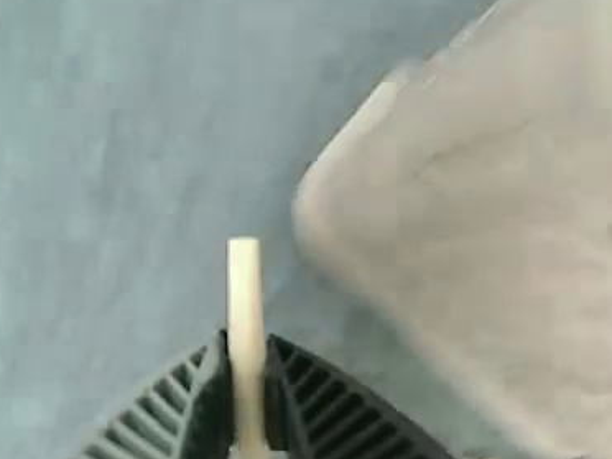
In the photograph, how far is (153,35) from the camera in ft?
0.709

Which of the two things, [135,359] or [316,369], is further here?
[135,359]

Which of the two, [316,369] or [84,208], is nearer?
[316,369]

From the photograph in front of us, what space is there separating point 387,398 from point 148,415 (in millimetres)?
142

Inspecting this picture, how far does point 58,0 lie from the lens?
210mm

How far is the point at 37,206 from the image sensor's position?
0.210 metres

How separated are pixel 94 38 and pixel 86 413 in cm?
10.6

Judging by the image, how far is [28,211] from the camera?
0.209 metres

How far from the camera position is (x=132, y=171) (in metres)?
0.216

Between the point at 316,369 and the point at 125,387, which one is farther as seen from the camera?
the point at 125,387

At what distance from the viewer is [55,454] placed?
210 millimetres

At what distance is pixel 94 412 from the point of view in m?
0.213

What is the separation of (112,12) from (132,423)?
143 mm

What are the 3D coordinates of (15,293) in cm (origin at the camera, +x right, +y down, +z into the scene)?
(-8.1, 1.8, 20.8)

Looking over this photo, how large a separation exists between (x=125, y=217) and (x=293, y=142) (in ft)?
0.180

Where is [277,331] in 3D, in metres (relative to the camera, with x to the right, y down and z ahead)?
(-0.009, 0.031, 0.228)

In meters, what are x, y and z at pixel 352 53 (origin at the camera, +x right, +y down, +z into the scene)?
(0.014, -0.054, 0.233)

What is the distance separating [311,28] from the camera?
0.229 m

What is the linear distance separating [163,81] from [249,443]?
12.2cm

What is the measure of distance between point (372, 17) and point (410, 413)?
0.126 meters

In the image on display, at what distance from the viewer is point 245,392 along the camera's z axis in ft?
0.428
